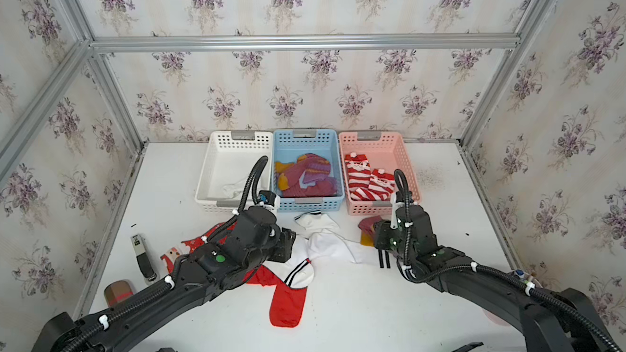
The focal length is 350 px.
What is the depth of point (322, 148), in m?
1.180
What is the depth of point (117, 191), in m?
1.126
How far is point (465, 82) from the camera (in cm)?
108.9
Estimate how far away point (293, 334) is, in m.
0.818
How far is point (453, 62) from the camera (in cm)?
104.7
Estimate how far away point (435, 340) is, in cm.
81.9
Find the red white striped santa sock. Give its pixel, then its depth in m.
(359, 164), 1.130 m
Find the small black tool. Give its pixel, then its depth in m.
(138, 244), 0.921 m
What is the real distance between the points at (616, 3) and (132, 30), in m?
1.137
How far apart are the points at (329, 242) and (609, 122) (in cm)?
68.2
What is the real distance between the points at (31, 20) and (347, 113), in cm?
88.7
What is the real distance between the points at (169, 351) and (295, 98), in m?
0.797
